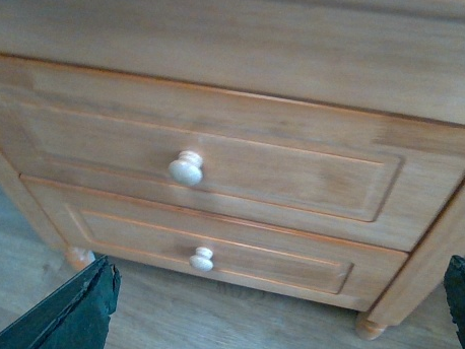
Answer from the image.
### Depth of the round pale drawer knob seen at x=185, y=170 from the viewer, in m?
0.289 metres

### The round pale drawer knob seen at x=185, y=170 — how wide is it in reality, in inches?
0.9 inches

